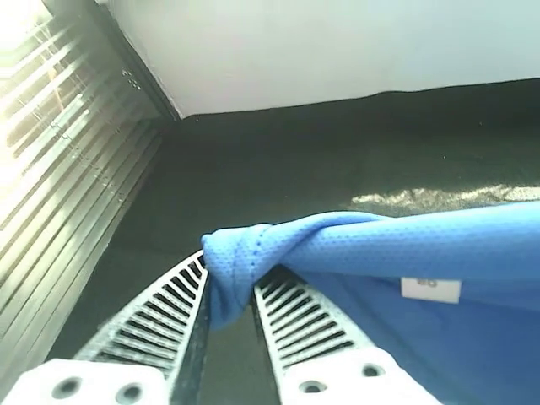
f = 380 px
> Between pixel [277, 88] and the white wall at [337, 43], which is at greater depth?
Pixel [277, 88] sits farther back.
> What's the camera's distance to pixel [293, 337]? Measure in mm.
Pixel [293, 337] sits about 91 millimetres away.
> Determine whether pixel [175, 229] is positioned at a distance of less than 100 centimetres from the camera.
yes
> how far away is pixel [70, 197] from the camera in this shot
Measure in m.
Its depth is about 0.617 metres.
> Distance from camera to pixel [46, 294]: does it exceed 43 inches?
no
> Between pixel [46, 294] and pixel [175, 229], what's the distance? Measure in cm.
Best guess: 20.9 centimetres.
